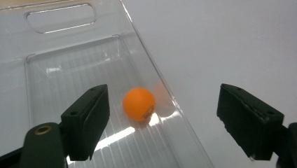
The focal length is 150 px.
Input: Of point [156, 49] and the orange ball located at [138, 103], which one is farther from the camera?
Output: point [156, 49]
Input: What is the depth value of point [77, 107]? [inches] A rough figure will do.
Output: 3 in
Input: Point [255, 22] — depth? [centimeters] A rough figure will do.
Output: 32 cm
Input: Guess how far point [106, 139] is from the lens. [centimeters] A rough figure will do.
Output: 19 cm
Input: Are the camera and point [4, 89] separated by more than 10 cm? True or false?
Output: true
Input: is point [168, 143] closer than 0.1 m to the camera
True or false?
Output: false
